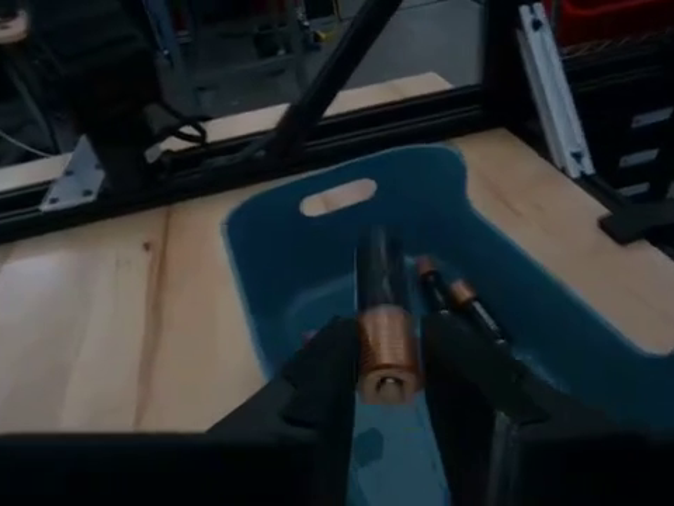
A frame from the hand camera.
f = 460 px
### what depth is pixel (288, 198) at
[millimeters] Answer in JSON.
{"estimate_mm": 267}

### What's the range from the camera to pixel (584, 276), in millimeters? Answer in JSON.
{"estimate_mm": 283}

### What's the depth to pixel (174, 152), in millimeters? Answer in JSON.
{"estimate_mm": 456}

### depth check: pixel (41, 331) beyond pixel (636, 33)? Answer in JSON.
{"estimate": false}

